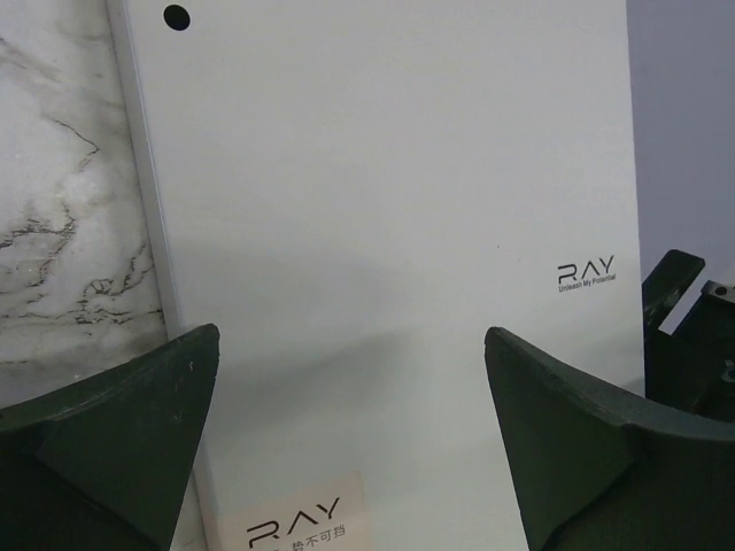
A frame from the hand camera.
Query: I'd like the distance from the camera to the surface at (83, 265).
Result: Close to 14.8 cm.
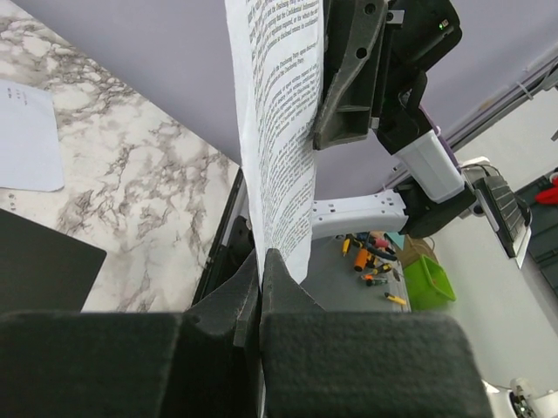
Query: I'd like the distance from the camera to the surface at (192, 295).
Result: Close to 52.1 cm.
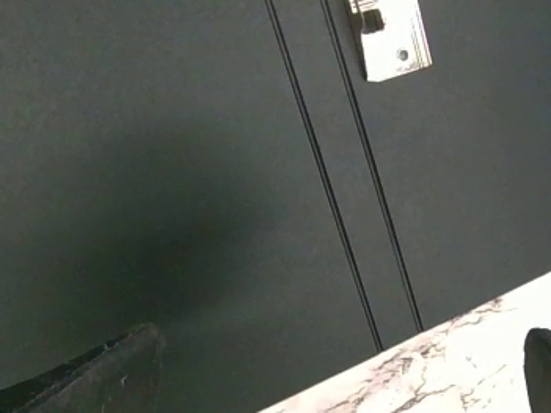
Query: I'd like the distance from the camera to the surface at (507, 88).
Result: Close to 24.8 cm.
